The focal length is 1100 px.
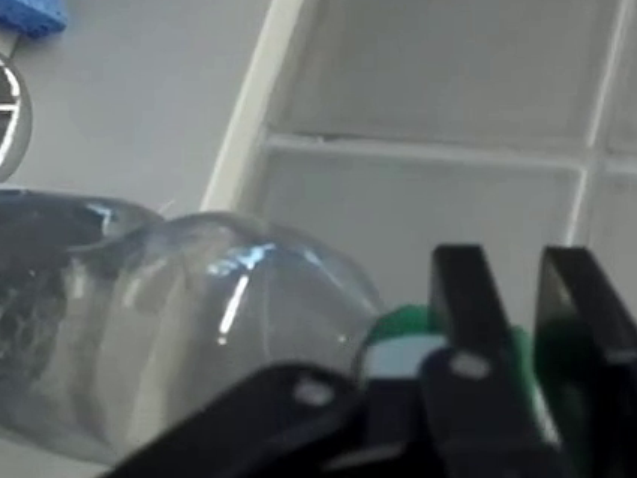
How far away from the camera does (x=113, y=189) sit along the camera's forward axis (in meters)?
0.330

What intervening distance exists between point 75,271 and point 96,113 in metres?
0.150

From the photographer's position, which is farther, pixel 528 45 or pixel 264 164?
pixel 264 164

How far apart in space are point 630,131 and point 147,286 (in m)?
0.137

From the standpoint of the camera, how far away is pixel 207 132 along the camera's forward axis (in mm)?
322

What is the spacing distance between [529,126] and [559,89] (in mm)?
13

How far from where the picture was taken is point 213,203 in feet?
1.033

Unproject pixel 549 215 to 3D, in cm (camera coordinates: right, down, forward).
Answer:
(5.8, -0.6, 27.5)

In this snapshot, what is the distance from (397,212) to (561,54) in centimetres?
6.0

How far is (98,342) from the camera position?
197 mm

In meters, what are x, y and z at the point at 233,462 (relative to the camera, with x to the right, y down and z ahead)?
(-0.008, 0.022, 0.108)

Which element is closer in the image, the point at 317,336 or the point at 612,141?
the point at 317,336

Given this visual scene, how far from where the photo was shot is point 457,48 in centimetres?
30.6

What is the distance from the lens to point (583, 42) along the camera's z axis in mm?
289

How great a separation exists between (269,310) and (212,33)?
161mm

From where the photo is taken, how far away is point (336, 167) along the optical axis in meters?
0.308

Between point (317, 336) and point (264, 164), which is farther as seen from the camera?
point (264, 164)

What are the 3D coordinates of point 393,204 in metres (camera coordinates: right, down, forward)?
(0.020, -0.009, 0.296)

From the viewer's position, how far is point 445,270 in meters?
0.160

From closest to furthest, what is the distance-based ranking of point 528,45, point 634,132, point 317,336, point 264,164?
point 317,336 < point 634,132 < point 528,45 < point 264,164

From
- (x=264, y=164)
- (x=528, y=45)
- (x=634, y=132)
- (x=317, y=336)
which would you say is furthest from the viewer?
(x=264, y=164)

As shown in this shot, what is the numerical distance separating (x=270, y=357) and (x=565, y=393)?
6.0 centimetres

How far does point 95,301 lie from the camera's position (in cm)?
20.0
